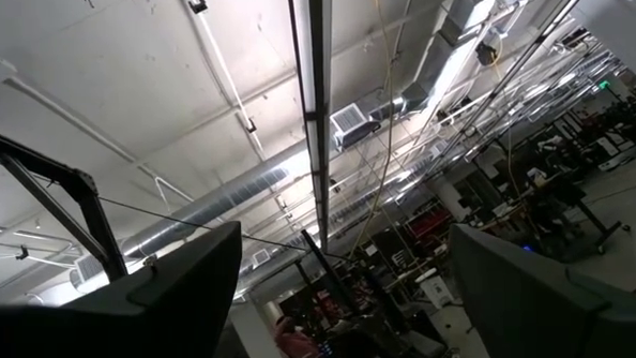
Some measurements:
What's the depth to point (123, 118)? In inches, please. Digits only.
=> 98.2
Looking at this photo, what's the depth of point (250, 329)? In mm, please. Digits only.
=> 4861
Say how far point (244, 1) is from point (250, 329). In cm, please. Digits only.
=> 420.0
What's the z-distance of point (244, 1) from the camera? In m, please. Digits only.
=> 2.229
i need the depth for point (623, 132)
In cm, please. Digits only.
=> 542.8
